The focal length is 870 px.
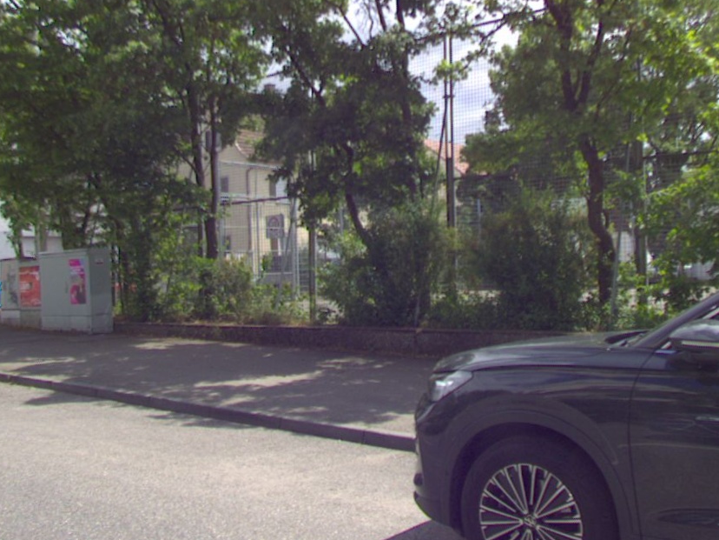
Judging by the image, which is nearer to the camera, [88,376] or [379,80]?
[88,376]

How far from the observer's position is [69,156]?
16.0 m

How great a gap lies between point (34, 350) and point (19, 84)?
16.0ft

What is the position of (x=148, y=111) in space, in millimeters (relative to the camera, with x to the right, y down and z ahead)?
(-3518, -2560, 14277)

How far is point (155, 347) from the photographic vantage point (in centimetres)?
1439

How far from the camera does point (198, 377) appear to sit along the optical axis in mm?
10762

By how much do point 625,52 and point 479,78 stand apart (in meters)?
2.74

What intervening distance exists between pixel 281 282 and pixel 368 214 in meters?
2.17

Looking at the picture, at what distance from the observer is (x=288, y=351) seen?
13.2 meters

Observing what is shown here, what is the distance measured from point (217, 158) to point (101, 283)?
3.17m

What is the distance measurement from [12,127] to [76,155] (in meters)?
2.90

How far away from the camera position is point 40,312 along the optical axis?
17.3m

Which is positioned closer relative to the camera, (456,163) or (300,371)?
(300,371)

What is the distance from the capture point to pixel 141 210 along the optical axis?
52.0 ft

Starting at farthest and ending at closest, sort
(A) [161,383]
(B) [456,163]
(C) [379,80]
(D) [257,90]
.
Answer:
(D) [257,90] > (B) [456,163] > (C) [379,80] > (A) [161,383]

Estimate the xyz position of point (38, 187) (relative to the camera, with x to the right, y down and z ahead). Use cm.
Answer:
(-682, -170, 1819)

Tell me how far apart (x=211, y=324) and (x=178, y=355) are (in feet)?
7.25

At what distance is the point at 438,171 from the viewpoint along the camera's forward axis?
1282 centimetres

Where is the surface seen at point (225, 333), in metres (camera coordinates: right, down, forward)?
(-2.22, 1.02, 14.30)

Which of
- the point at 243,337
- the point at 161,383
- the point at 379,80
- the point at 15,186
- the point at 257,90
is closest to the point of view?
the point at 161,383

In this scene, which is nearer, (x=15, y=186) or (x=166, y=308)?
(x=166, y=308)

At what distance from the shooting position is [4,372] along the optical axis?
11.8 meters

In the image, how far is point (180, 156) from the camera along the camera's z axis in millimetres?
15378
